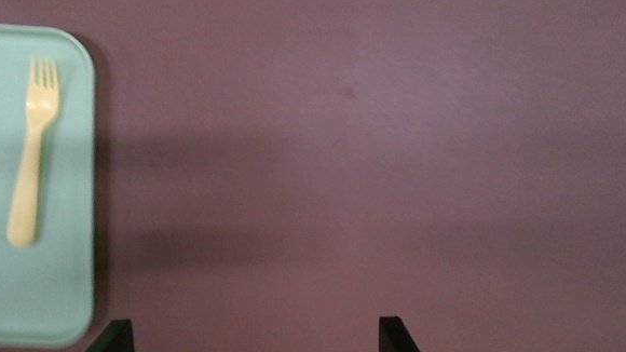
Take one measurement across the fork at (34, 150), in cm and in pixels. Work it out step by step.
Actual size ≈ 16.2 cm
Opposite edges: (21, 247), (48, 58)
Size in pixels = sqrt((48 - 21)^2 + (247 - 58)^2) = 191 px
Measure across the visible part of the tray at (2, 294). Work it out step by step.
Actual size ≈ 27.6 cm
Opposite edges: (15, 26), (15, 344)
Size in pixels = 344 - 26 = 318 px
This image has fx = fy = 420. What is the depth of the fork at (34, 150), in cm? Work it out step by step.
Depth = focal length * actual size / size in pixels = 420 * 16.2 / 191 = 35.6 cm
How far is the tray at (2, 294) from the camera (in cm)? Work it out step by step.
Depth = focal length * actual size / size in pixels = 420 * 27.6 / 318 = 36.5 cm
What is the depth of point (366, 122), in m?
0.351
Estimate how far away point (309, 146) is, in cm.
35.3
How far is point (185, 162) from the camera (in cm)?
35.3
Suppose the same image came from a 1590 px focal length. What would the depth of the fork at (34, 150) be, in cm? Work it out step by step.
Depth = focal length * actual size / size in pixels = 1590 * 16.2 / 191 = 134.9 cm
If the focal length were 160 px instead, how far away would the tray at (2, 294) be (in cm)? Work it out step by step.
Depth = focal length * actual size / size in pixels = 160 * 27.6 / 318 = 13.9 cm
